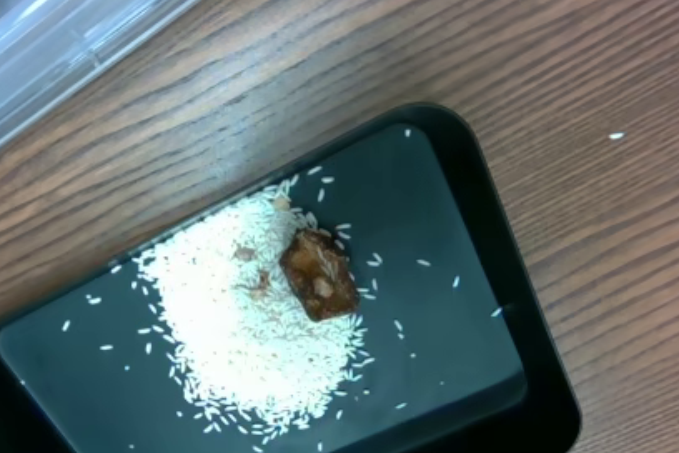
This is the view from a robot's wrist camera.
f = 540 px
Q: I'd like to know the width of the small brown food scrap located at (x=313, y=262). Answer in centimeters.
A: Approximately 2.9 cm.
